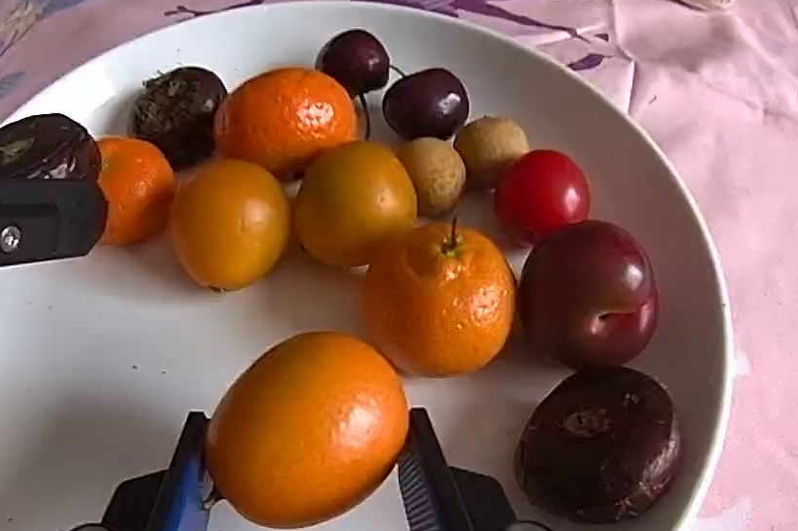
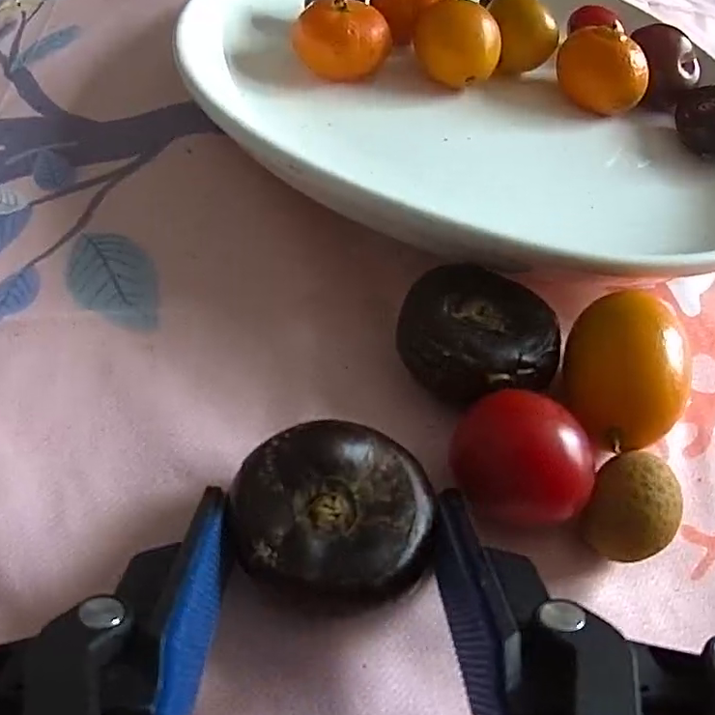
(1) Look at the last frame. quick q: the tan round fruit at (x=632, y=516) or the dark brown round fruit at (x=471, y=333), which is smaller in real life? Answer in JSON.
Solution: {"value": "tan round fruit"}
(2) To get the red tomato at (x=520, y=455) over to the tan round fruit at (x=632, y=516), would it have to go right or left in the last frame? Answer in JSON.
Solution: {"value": "right"}
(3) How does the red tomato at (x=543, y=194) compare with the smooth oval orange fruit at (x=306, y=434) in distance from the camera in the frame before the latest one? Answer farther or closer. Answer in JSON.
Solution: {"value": "farther"}
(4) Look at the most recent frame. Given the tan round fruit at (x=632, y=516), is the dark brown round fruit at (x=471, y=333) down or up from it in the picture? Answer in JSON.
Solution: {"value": "up"}
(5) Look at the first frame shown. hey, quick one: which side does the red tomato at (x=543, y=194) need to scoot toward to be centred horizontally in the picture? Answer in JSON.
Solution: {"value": "left"}
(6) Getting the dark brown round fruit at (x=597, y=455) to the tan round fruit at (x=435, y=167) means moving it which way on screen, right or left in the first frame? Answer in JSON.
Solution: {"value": "left"}
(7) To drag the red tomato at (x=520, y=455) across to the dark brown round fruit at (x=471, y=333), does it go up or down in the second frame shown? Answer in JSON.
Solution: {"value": "up"}
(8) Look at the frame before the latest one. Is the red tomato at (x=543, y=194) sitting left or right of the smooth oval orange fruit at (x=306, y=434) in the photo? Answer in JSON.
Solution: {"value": "right"}
